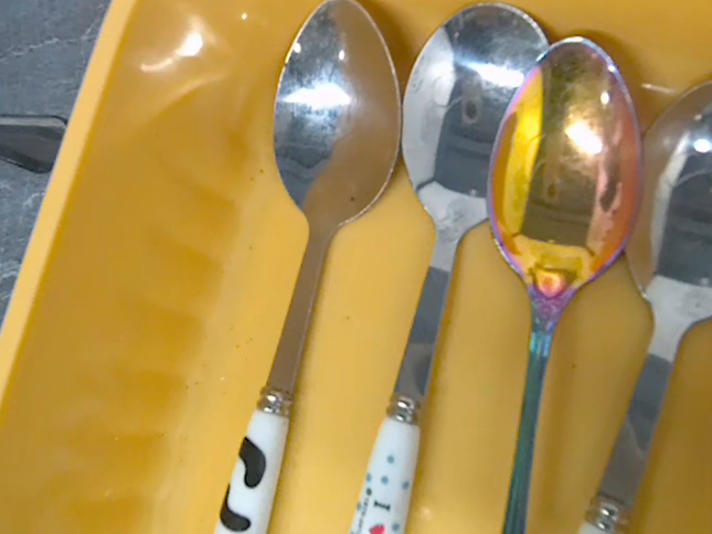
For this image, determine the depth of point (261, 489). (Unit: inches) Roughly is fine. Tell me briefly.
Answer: Estimated at 7 inches.
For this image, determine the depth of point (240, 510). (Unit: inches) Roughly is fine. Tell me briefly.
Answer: Estimated at 7 inches.
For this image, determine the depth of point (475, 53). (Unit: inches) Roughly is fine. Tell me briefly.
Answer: Estimated at 7 inches.
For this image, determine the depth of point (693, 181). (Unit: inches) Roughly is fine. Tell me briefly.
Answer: Estimated at 6 inches.
